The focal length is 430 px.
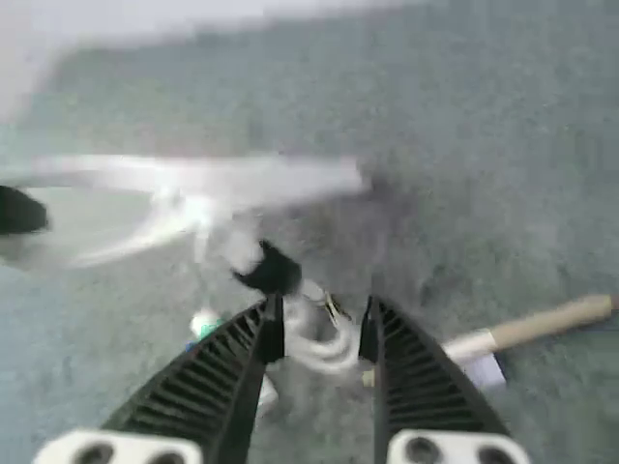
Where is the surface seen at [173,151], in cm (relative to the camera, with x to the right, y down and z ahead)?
(-14.6, -8.2, 44.1)

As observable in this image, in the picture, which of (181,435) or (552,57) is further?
(552,57)

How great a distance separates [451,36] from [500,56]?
5.0 centimetres

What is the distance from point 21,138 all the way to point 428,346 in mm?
646

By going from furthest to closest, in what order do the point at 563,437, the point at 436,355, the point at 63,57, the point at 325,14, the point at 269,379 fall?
the point at 63,57
the point at 325,14
the point at 269,379
the point at 563,437
the point at 436,355

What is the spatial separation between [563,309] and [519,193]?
0.080 meters

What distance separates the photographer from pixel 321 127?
37.6cm

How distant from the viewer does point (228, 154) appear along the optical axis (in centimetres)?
40.7

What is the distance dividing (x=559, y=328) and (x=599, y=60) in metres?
0.200

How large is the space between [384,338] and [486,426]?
3.3 cm

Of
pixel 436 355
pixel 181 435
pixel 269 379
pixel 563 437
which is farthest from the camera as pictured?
pixel 269 379

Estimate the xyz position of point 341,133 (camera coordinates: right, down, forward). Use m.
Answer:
(0.019, -0.082, 0.363)

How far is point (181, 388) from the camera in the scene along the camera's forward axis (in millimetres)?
91

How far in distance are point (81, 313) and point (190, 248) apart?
0.375ft

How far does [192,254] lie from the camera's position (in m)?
0.364

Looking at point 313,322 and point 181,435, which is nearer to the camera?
point 181,435

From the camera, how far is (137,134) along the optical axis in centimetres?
47.7

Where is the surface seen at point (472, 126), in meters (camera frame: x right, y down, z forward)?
(0.111, -0.077, 0.317)

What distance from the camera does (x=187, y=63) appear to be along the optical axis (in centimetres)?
50.2

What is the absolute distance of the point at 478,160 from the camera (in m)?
0.302

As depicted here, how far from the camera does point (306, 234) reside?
0.330 metres

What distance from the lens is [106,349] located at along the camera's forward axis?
35.3cm
